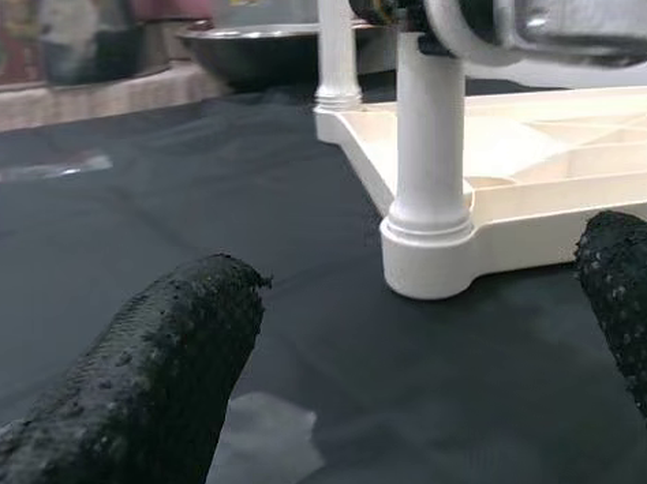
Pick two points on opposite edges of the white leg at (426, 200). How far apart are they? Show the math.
Physical size ≈ 11.6 cm
Edge pixels: (422, 55), (430, 298)
Size in the image = √((430 − 422)² + (298 − 55)²) = 243 px
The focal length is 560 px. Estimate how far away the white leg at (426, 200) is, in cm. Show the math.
Distance from the camera = focal length × physical size ÷ size in the image = 560 × 11.6 ÷ 243 = 26.7 cm
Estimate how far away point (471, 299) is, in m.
0.28
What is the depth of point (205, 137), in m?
0.57
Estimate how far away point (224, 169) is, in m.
0.47
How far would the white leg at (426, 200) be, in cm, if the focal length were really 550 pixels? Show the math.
Distance from the camera = focal length × physical size ÷ size in the image = 550 × 11.6 ÷ 243 = 26.3 cm
